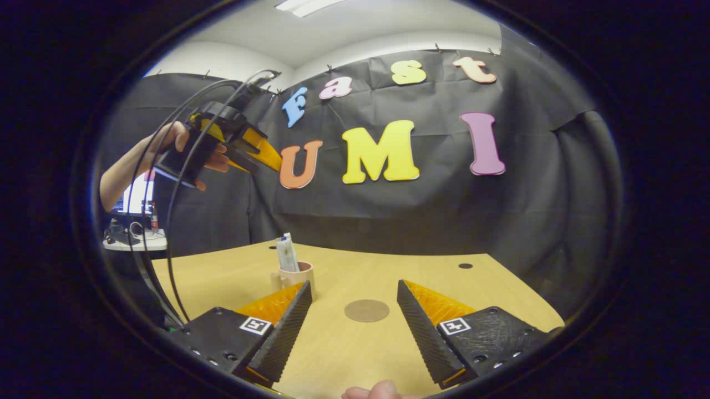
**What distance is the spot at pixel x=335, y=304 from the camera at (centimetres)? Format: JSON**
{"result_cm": 32.7}

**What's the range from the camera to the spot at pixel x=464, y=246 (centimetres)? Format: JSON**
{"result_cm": 60.0}

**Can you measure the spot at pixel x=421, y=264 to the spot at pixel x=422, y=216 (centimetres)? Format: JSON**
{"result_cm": 21.0}

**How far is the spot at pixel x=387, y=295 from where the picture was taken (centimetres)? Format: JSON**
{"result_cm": 36.6}

